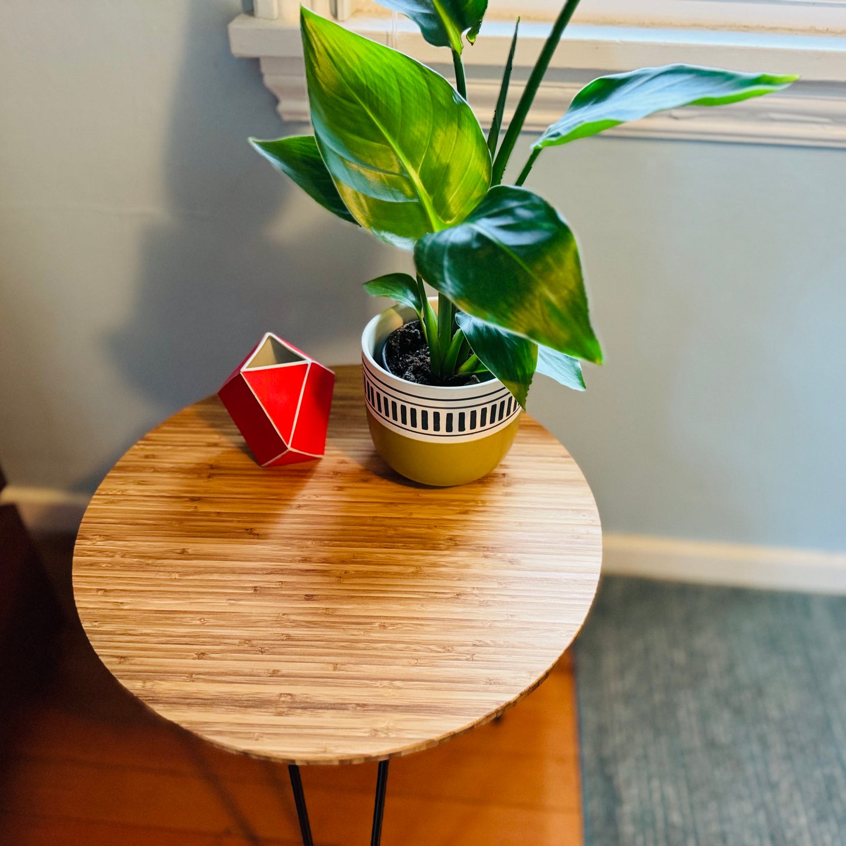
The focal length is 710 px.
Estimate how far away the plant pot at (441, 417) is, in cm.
70.6
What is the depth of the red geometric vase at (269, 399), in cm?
76.8
